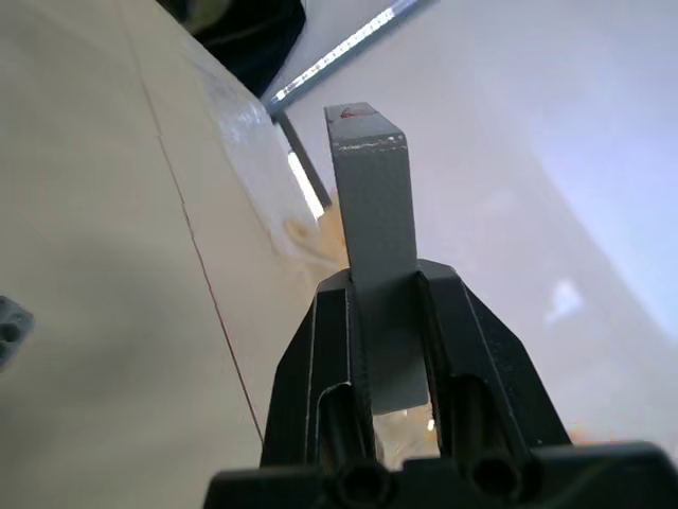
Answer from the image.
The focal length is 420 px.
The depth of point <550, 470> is 5 centimeters.
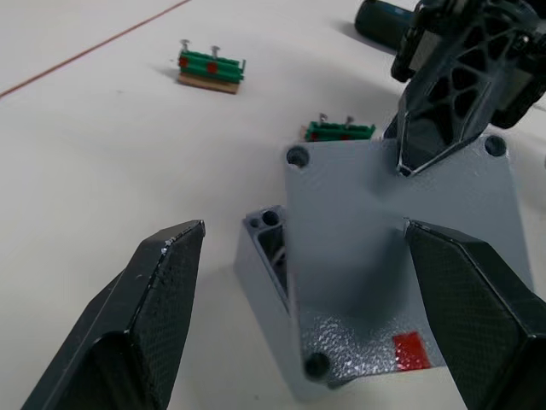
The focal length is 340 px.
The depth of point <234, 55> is 28 centimeters.
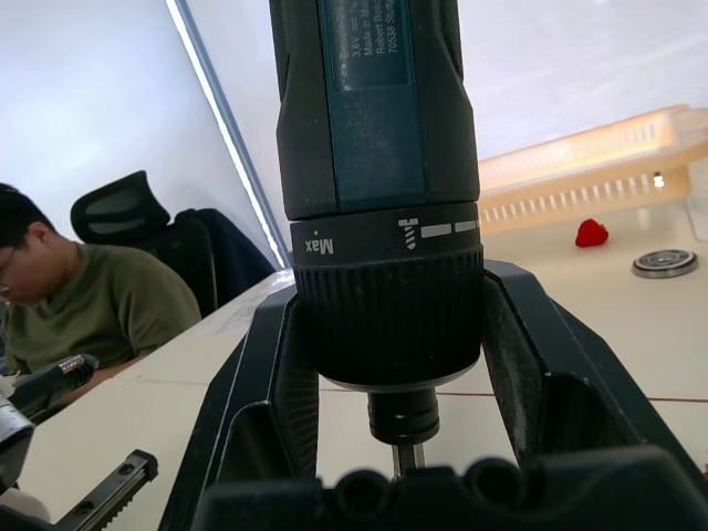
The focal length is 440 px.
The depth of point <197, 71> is 116 centimeters.
